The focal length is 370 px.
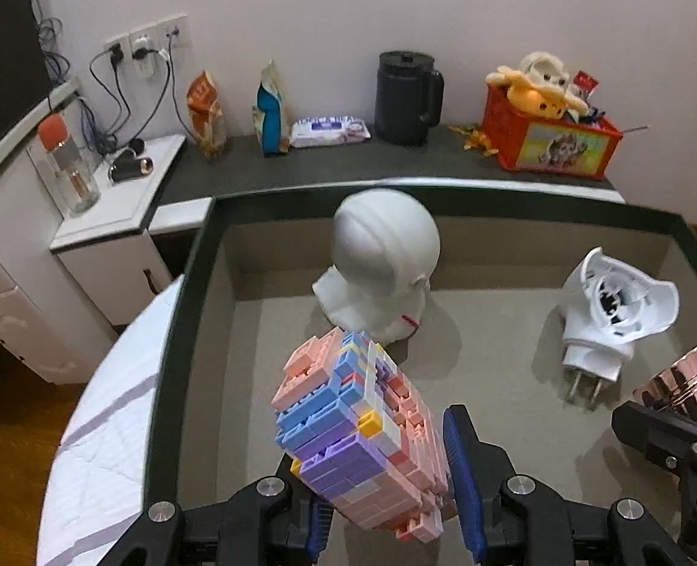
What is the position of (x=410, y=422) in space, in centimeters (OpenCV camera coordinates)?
(1.6, 3.6, 9.0)

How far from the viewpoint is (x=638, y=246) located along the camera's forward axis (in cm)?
18.4

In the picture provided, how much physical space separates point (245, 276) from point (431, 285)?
0.101 metres

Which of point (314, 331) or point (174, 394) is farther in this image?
point (314, 331)

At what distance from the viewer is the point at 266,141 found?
0.840 meters

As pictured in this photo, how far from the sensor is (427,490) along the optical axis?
77 millimetres

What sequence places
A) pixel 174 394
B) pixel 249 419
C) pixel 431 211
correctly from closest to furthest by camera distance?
pixel 174 394, pixel 249 419, pixel 431 211

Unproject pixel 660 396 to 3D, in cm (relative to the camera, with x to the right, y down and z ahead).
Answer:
(12.1, 4.1, 10.1)

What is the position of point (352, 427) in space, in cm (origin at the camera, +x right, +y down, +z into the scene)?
(0.0, 2.8, 6.8)

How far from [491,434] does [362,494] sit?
0.100m

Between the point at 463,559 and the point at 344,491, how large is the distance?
9.1 centimetres

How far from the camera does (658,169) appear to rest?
41.04 inches

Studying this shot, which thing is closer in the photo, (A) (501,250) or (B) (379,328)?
(B) (379,328)

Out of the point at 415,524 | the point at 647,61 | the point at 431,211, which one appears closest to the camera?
the point at 415,524

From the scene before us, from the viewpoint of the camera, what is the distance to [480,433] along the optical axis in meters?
0.146

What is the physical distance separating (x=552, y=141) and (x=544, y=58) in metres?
0.216

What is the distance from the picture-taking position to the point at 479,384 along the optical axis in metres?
0.161

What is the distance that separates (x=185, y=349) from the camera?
131 millimetres

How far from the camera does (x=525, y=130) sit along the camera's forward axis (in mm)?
742

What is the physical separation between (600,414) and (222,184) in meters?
0.840

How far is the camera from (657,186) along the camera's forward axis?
1.108 metres

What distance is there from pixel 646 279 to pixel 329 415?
0.539ft

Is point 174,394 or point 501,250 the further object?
point 501,250
